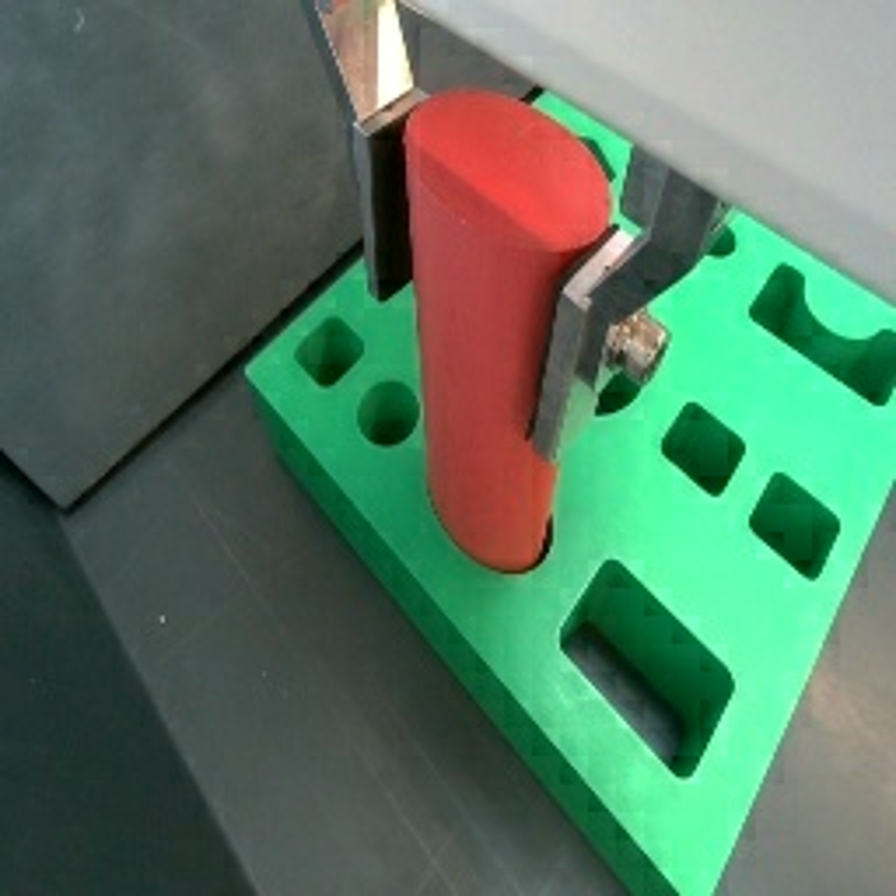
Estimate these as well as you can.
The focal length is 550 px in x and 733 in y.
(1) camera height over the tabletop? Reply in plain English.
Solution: The camera is 9.4 inches above the tabletop.
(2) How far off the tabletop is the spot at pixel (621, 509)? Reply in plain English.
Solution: The spot at pixel (621, 509) is 2.0 inches above the tabletop.
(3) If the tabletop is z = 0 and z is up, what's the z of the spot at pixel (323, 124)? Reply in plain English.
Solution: Measured up from the tabletop, the spot at pixel (323, 124) is at 1.9 inches.
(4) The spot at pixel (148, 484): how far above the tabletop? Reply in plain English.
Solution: Relative to the tabletop, the height of the spot at pixel (148, 484) is 0.0 inches.
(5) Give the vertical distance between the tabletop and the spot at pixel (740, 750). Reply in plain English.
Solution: Measured up from the tabletop, the spot at pixel (740, 750) is at 1.9 inches.
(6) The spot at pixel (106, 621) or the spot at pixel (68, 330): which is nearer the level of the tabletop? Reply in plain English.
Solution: Of the spot at pixel (106, 621) and the spot at pixel (68, 330), the spot at pixel (106, 621) is lower.
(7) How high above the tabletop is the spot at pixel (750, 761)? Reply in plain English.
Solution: Measured up from the tabletop, the spot at pixel (750, 761) is at 1.9 inches.
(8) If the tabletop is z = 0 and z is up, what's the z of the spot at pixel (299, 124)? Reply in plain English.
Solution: Measured up from the tabletop, the spot at pixel (299, 124) is at 2.1 inches.
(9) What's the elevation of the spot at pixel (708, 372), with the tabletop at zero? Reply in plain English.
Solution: The spot at pixel (708, 372) is 2.0 inches above the tabletop.
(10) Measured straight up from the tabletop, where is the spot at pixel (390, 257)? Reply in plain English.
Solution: The spot at pixel (390, 257) is 5.3 inches above the tabletop.
